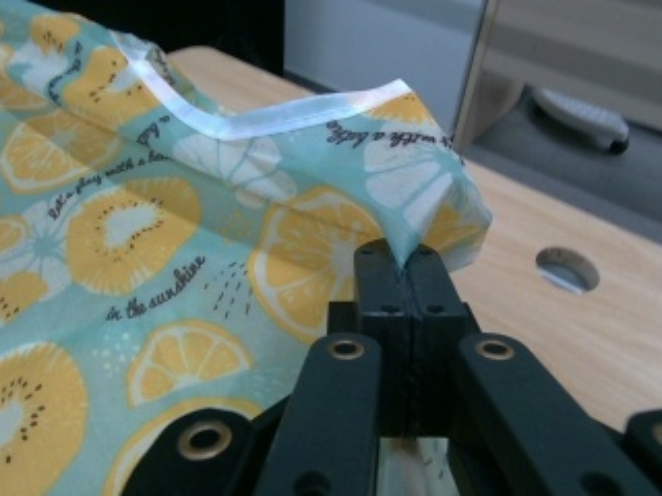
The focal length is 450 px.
Looking through the camera, the spot at pixel (524,205) is about 0.4 metres away.
The segment joining the spot at pixel (447,23) and the spot at pixel (607,164) has a length of 0.8 metres.
The distance from the camera to the spot at pixel (559,118) is 1.6 metres.
